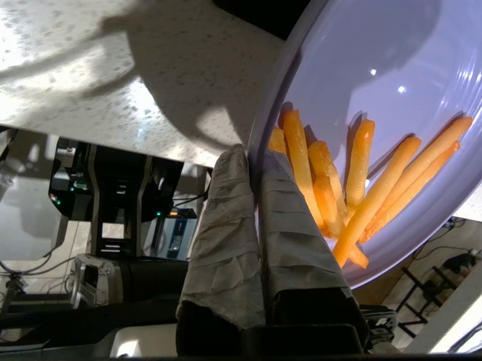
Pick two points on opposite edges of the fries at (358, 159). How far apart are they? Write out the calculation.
True size ≈ 5.0 cm
Endpoints: (350, 216), (365, 118)
Size in pixels = √((365 − 350)² + (216 − 118)²) = 99 px
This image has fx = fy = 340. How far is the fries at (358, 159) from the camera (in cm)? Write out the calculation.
Distance from the camera = focal length × true size ÷ size in pixels = 340 × 5.0 ÷ 99 = 17.2 cm
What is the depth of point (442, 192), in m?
0.210
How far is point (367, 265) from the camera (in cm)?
20.1
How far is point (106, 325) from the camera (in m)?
0.364
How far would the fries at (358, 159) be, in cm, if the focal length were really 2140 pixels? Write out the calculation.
Distance from the camera = focal length × true size ÷ size in pixels = 2140 × 5.0 ÷ 99 = 108.1 cm
